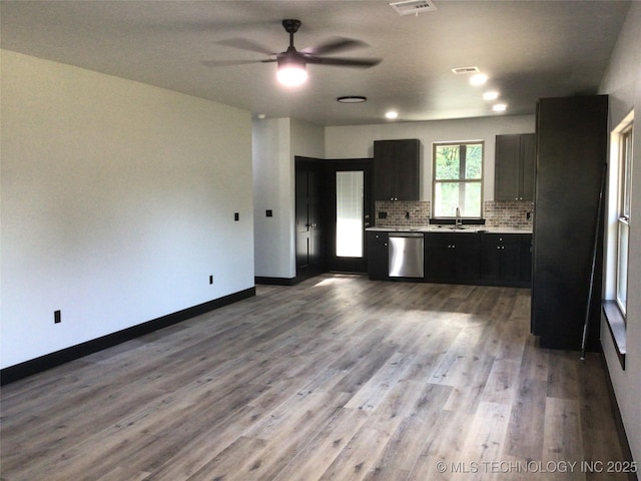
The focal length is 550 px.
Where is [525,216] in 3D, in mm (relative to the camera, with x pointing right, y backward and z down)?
(3191, -8508, -367)

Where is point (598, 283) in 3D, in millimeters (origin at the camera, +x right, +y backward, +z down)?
(2427, -4770, 372)

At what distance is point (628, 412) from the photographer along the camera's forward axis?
2.95 meters

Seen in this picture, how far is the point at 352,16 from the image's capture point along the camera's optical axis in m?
3.49

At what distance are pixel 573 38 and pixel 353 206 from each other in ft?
19.0

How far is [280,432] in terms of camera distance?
334cm

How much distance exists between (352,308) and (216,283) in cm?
174

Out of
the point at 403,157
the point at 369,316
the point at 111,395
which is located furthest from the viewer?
the point at 403,157

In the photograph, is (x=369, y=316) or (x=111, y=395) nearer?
(x=111, y=395)

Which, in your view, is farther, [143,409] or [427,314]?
[427,314]

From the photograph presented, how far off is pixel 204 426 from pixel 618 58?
3889 mm

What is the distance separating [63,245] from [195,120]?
7.72 ft

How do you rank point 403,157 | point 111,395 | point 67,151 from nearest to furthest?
point 111,395
point 67,151
point 403,157

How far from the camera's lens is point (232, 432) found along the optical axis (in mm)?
3342

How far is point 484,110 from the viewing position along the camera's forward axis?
7.74m

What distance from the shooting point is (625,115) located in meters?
3.58

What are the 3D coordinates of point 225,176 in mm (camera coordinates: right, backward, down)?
(-1219, -7035, -819)

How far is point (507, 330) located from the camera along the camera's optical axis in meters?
5.73

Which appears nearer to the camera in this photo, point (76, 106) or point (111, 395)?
point (111, 395)

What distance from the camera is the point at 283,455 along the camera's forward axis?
9.98 ft

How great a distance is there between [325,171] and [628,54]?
21.3 feet

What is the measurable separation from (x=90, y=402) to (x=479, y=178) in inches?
268

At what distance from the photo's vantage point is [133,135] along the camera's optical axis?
546cm
